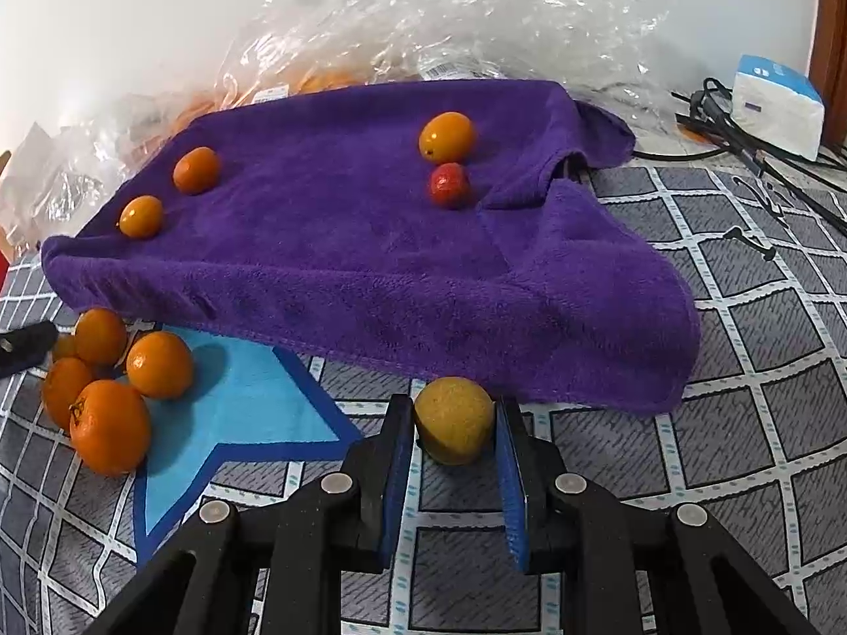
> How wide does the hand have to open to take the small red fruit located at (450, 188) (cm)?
~2.0 centimetres.
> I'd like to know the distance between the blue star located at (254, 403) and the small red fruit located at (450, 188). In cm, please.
~13.3 centimetres.
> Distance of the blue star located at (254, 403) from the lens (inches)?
~5.7 inches.
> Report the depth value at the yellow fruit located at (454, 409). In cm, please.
~10.6 centimetres.
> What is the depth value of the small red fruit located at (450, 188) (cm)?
~19.2 centimetres.
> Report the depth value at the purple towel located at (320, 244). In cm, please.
~19.7 centimetres.
